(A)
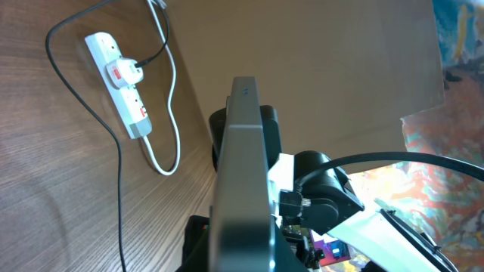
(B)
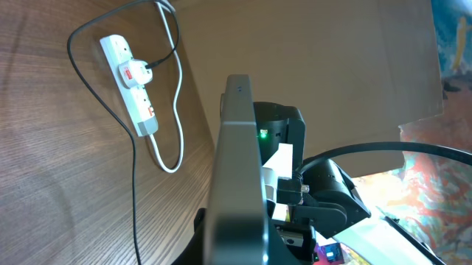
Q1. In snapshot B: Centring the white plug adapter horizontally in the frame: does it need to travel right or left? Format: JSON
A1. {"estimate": "right"}

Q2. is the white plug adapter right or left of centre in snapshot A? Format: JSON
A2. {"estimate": "left"}

